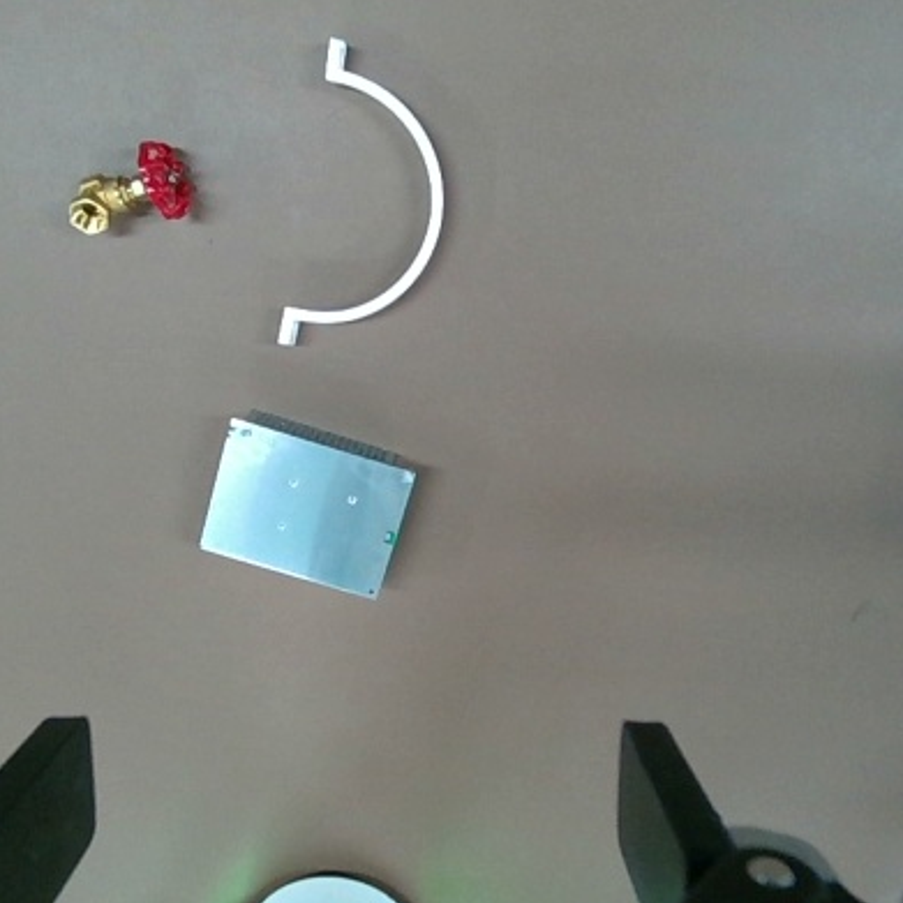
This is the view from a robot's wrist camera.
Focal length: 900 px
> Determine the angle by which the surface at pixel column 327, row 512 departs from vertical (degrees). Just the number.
90
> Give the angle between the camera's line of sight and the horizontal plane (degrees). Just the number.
75
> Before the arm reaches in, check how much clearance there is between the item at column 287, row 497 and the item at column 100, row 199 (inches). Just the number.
5.9
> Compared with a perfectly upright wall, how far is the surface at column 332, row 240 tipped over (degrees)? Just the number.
90
